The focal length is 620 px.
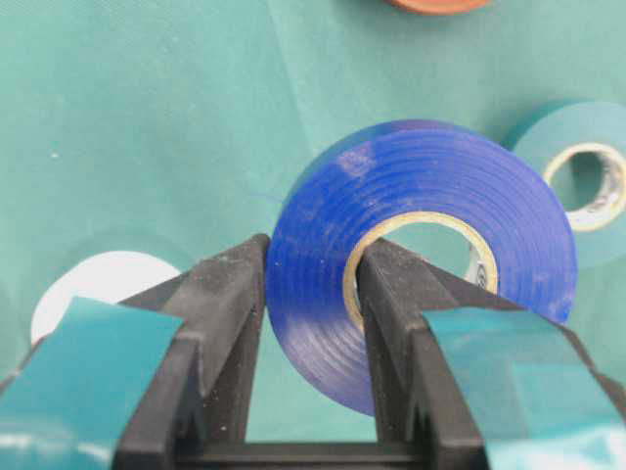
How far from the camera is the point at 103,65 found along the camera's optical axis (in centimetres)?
26.4

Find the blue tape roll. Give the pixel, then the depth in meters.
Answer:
(430, 246), 0.283 meters

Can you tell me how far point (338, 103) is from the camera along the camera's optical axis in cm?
26.8

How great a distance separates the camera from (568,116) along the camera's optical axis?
25.1 centimetres

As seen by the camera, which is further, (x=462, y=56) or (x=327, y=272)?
(x=462, y=56)

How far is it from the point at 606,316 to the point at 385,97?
182 mm

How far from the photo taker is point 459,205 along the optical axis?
0.127m

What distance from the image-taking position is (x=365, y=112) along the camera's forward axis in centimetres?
26.9

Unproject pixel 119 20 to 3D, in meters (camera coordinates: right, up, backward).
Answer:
(-0.076, 0.088, -0.258)

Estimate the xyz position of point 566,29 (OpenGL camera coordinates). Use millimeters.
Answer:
(110, 84, -258)

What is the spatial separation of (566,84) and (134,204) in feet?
0.642

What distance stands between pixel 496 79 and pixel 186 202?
0.145 metres

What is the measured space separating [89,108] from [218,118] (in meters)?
0.056

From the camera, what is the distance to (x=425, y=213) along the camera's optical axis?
0.422ft

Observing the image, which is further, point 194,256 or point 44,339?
point 194,256

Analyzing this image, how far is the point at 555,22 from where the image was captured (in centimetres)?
25.7

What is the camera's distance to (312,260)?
132 mm
